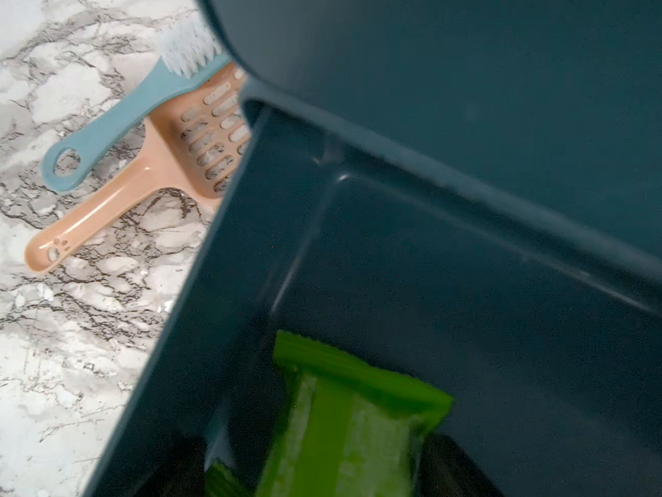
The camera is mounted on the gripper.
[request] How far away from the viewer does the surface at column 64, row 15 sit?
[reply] 25.1 centimeters
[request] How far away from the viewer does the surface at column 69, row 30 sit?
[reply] 24.8 centimeters
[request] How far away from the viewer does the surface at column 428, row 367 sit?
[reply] 10.6 centimeters
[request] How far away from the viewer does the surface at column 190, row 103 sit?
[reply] 21.4 centimeters
